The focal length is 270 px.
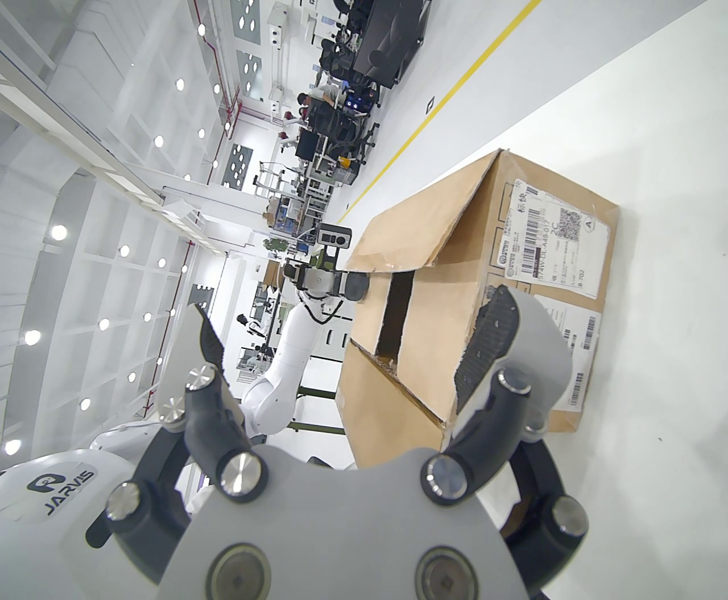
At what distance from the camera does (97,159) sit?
12.263 feet

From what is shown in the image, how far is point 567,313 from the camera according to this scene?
23.9 centimetres

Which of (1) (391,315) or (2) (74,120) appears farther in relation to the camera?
(2) (74,120)

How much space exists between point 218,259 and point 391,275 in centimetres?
742.4

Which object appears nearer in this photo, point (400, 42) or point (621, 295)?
point (621, 295)

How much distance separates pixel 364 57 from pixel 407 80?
21.95 inches

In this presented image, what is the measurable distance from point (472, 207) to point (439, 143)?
2.076 m

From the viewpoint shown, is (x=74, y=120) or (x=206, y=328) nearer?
(x=206, y=328)

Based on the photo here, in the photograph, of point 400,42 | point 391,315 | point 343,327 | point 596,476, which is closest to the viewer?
point 596,476

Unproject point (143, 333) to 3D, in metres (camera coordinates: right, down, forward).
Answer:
(-4.848, 1.068, 6.172)

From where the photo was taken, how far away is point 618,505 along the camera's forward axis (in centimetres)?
20.1

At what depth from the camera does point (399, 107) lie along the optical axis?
122.81 inches

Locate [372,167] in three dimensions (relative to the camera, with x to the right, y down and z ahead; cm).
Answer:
(26.7, -160.2, 356.7)

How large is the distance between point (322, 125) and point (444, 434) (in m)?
4.660

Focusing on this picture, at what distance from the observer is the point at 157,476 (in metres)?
0.064

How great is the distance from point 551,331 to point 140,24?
20.571ft

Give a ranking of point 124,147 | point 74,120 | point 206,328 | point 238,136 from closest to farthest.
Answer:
1. point 206,328
2. point 74,120
3. point 124,147
4. point 238,136

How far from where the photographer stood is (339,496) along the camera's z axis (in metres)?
0.054

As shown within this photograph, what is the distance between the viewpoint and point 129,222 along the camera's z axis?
17.012 feet

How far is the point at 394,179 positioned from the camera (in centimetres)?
271.7

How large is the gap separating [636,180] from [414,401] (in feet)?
1.030

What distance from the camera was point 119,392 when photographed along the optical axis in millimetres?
5677

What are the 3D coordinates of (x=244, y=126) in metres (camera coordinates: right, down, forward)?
(-2.465, -3.698, 6.078)
